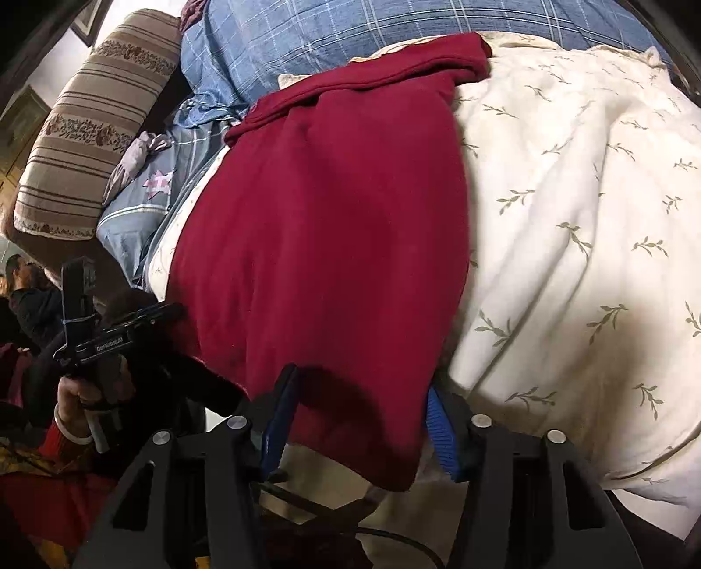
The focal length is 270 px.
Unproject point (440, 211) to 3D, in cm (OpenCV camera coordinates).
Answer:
(3.8, -3.9, 11.2)

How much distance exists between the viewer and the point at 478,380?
0.099m

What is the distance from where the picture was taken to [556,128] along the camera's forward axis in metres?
0.097

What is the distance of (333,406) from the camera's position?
0.398 feet

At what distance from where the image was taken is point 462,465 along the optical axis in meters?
0.061

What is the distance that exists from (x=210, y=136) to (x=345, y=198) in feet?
1.940

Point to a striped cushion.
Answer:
(88,145)

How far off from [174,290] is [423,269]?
0.823ft

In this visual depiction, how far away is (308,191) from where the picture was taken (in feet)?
0.502

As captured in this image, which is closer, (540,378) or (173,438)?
(173,438)

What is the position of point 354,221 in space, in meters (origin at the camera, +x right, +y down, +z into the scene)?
(0.000, -0.040, 0.135)

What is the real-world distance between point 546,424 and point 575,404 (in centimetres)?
1.6

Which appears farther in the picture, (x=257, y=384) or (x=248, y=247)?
(x=248, y=247)

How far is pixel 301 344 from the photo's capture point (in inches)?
5.06

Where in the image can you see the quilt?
(592, 219)

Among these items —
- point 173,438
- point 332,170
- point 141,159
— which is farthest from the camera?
point 141,159

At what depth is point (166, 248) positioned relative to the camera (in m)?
0.317

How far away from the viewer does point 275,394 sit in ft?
0.301
